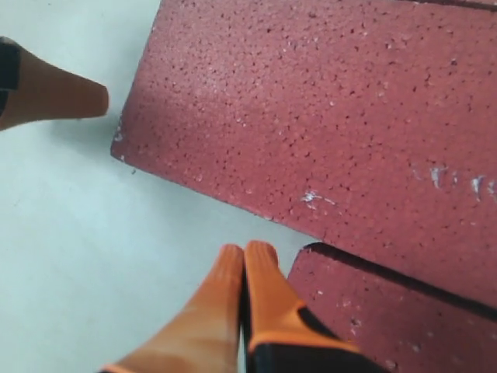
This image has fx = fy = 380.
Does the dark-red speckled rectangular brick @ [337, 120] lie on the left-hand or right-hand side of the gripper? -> right
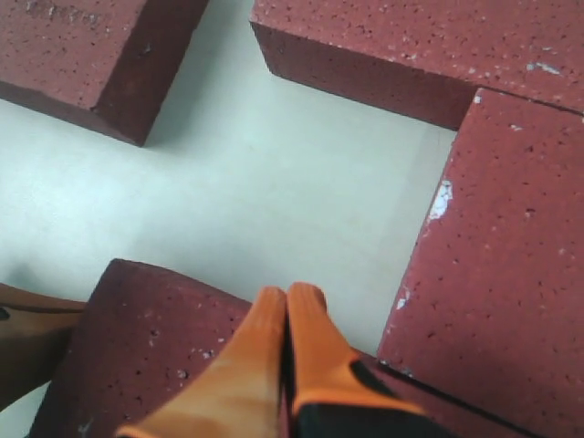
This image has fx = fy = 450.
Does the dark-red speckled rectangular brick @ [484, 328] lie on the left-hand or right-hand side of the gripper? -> right
